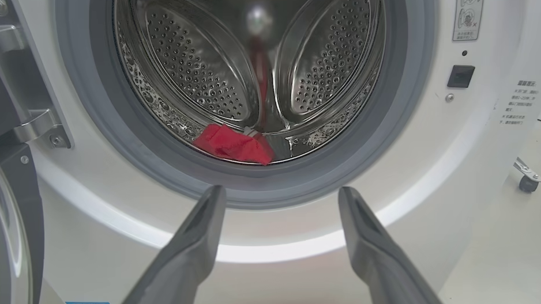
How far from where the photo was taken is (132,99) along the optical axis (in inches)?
11.99

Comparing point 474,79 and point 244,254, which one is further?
point 244,254

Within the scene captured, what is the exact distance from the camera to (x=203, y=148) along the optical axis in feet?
1.20

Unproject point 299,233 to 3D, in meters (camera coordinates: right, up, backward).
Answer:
(0.037, -0.104, -0.361)

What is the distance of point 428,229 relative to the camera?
13.42 inches

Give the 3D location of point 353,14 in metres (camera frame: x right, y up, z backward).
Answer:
(0.144, 0.239, -0.477)

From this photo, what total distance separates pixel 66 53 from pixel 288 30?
1.188ft

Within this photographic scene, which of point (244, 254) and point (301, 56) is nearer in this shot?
point (244, 254)

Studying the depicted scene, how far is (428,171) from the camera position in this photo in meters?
0.30

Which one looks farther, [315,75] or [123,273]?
[315,75]

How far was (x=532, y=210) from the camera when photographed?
765mm

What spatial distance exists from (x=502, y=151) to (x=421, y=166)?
82 mm

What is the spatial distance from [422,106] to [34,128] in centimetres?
35.6

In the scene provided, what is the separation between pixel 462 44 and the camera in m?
0.24

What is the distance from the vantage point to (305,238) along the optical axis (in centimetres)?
36.2

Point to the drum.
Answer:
(195,61)

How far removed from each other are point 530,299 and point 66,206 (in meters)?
0.82

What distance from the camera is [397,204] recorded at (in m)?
0.33
